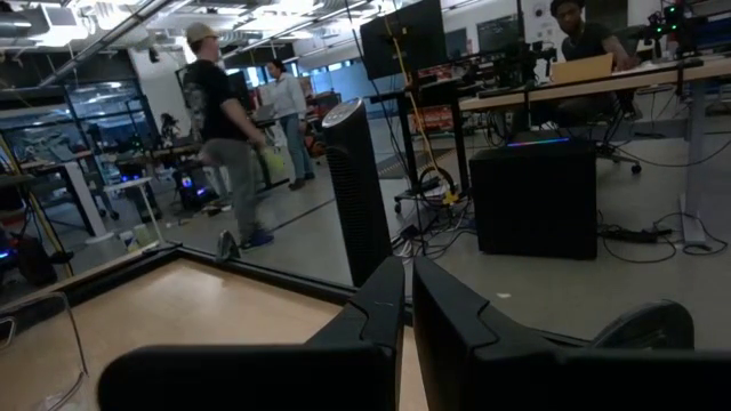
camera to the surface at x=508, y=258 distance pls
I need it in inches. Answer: About 83.9 inches from the camera.
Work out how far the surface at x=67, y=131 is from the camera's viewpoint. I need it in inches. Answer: Around 191.4 inches.
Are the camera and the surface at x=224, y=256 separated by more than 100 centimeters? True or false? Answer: false
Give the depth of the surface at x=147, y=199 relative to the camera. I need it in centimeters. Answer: Around 432.0 centimeters.
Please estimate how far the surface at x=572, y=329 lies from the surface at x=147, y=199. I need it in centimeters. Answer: Just about 446.7 centimeters.
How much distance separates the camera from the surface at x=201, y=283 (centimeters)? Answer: Roughly 59.4 centimeters from the viewpoint.
